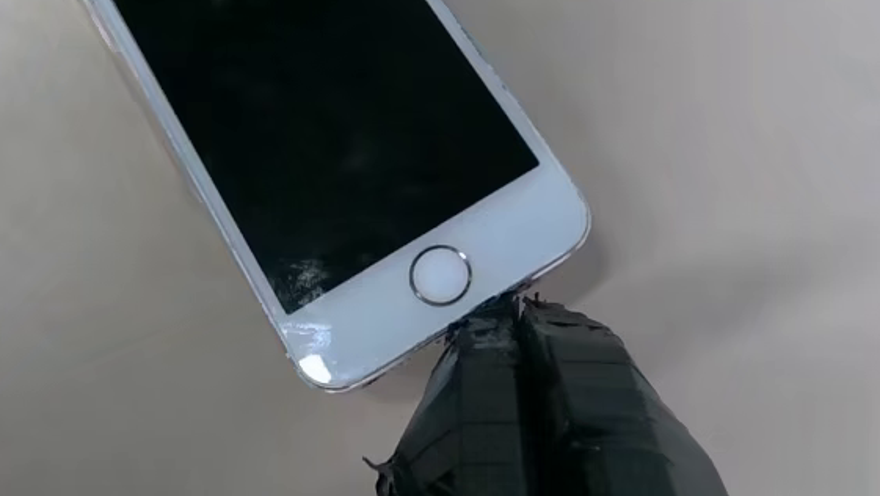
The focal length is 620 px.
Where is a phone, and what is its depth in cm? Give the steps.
Pixel: (385, 192)
Opposite edges: (176, 157), (443, 2)
Span in the image = √((443 − 176)² + (157 − 2)²) = 309 px
Real span ≈ 5.5 cm
Distance = focal length × real span ÷ span in the image = 620 × 5.5 ÷ 309 = 11.0 cm
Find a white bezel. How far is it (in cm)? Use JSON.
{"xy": [363, 325], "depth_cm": 10.0}
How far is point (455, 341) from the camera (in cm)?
8.2
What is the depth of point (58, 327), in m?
0.12
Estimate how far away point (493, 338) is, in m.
0.08
